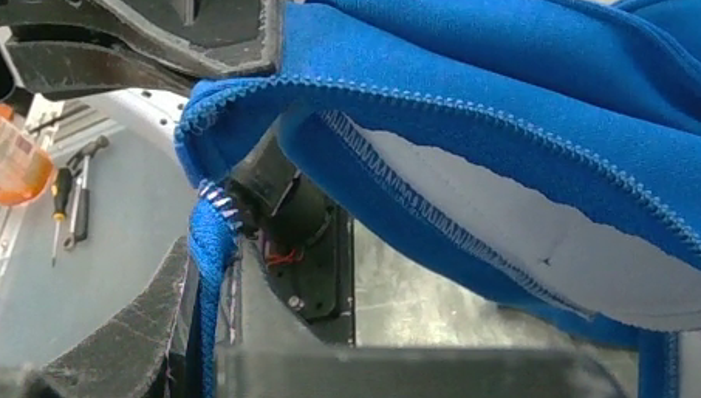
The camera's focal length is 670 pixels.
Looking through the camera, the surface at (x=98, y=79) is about 213 millimeters away.
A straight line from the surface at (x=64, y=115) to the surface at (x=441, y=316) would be 742 millimeters long.
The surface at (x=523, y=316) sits 502 millimeters from the camera.
